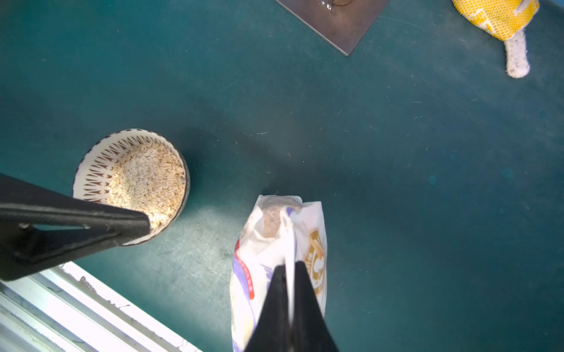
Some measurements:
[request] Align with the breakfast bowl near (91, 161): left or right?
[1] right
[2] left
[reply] 2
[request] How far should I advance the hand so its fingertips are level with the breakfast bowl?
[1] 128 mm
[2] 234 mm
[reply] 1
